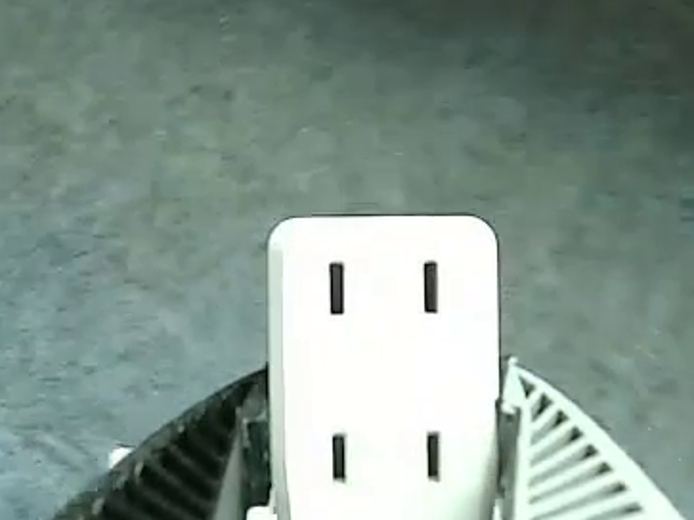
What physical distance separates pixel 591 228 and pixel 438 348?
19.0cm

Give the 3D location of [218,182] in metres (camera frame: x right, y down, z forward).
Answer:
(-0.043, -0.026, 0.287)

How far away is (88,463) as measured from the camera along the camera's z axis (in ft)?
0.864

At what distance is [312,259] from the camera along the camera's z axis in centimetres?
11.3

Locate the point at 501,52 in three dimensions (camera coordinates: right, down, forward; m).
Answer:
(0.054, -0.072, 0.301)

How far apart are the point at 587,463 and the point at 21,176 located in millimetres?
230

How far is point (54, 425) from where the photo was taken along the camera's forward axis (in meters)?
0.266

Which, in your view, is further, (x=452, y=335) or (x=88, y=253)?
(x=88, y=253)

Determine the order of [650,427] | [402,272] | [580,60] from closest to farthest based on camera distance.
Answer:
[402,272]
[650,427]
[580,60]

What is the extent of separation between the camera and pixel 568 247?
0.944 ft

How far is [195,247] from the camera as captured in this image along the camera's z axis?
28.1cm

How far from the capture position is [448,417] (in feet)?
0.374

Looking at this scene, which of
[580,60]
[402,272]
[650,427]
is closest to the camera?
[402,272]

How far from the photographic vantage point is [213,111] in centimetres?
29.1

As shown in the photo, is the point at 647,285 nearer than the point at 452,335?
No

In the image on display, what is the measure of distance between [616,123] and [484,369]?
0.206m

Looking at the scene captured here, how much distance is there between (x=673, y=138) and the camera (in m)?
0.297

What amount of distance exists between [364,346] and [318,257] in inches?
0.53

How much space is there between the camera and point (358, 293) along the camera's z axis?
114 millimetres

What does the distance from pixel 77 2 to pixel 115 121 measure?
1.76 inches

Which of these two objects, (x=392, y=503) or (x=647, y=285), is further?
(x=647, y=285)

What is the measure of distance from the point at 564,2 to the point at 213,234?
0.483 feet

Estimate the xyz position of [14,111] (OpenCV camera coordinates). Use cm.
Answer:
(-11.0, -4.9, 28.7)
